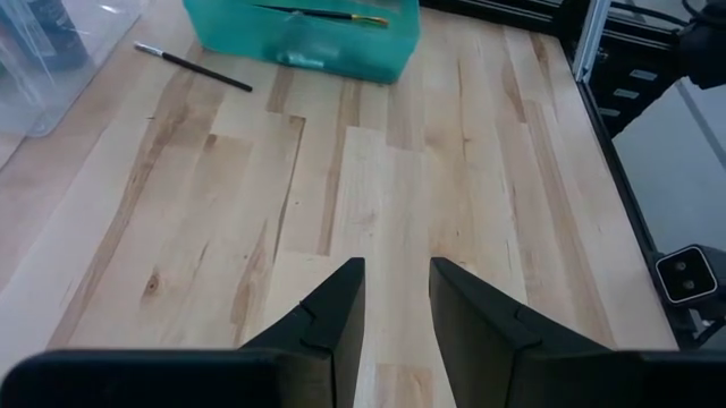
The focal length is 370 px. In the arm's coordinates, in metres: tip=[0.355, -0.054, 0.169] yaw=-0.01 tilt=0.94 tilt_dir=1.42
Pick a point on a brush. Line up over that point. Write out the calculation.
Brush: at (194, 66)
Going straight down, the gripper lands at: (332, 373)
Error right in the picture ≈ -0.164 m
Error up in the picture ≈ 0.300 m
Picture right, in the arm's axes = (cos(yaw), sin(yaw)) = (cos(-0.01), sin(-0.01)) = (1.000, -0.010)
Picture up, in the arm's axes = (-sin(yaw), cos(yaw)) = (0.010, 1.000)
Move = error right · picture right + error up · picture up = -0.164 · (1.000, -0.010) + 0.300 · (0.010, 1.000) = (-0.161, 0.302) m
Target = tip + move = (0.355, -0.054) + (-0.161, 0.302) = (0.194, 0.248) m
Length of the move = √((-0.161)² + 0.302²) = 0.342 m
Lined up already (within 0.02 m)? 0.342 ≥ 0.02, so no
